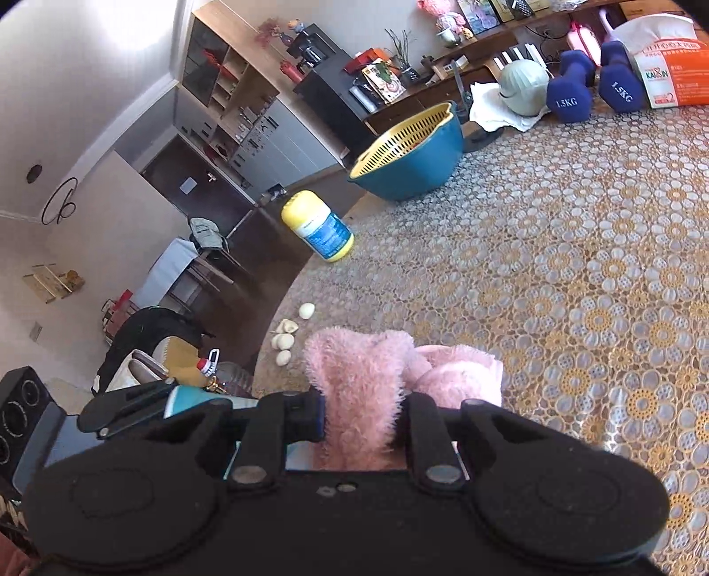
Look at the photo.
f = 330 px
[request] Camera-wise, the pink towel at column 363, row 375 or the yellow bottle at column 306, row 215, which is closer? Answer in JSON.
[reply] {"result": "pink towel"}
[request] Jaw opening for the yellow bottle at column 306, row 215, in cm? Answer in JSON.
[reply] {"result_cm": 5.7}
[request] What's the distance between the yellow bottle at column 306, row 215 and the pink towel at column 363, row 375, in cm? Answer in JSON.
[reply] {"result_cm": 37.0}
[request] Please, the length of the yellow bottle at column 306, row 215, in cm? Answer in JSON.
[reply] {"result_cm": 11.3}
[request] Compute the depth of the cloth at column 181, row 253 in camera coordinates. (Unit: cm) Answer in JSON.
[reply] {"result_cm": 276.1}
